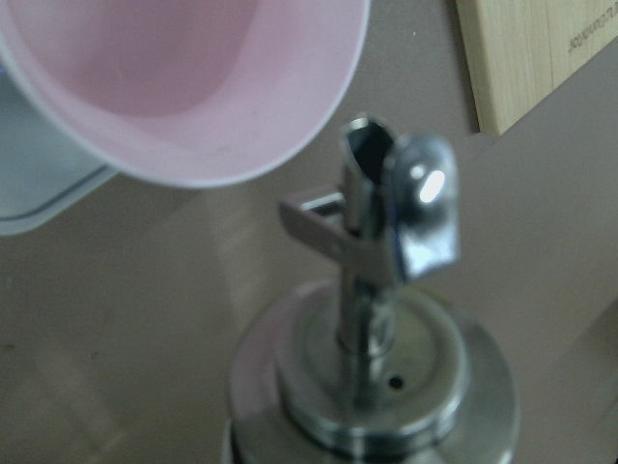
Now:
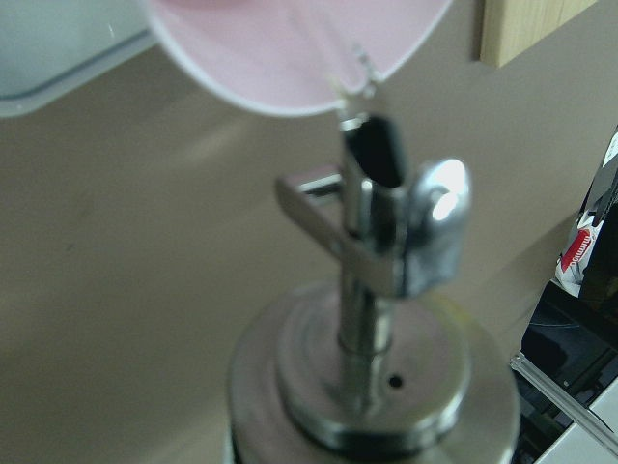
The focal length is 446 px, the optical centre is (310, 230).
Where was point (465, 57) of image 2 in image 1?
[465, 131]
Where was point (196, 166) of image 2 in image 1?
[209, 264]
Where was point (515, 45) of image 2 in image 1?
[511, 112]
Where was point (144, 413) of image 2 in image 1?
out of view
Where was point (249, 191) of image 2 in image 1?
[266, 283]
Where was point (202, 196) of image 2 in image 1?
[218, 293]
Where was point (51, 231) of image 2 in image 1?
[75, 340]
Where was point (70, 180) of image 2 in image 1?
[89, 289]
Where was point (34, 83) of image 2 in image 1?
[40, 201]
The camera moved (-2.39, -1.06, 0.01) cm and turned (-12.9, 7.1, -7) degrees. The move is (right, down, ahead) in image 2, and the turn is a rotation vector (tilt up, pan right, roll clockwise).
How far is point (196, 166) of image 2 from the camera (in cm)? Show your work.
Match in image 1: (209, 264)
Lens distortion: small
Corrected for the turn = (209, 264) rotated by (12.9, -7.1, 7) degrees = (150, 146)
Shift in x = 150 - 196 = -46 px
Pixels from centre = 150 - 310 = -160 px
Depth = (focal length * move right - pixels from centre * move ahead) / shift = (446 * (-2.39) - (-160) * 0.01) / (-46) = (-1065.94 - (-1.6)) / (-46) = -1064.34 / (-46) = 23.1 cm
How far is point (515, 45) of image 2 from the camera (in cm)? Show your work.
Match in image 1: (511, 112)
Lens distortion: small
Corrected for the turn = (511, 112) rotated by (12.9, -7.1, 7) degrees = (480, 29)
Shift in x = 480 - 515 = -35 px
Pixels from centre = 480 - 310 = 170 px
Depth = (focal length * move right - pixels from centre * move ahead) / shift = (446 * (-2.39) - 170 * 0.01) / (-35) = (-1065.94 - 1.7) / (-35) = -1067.64 / (-35) = 30.5 cm
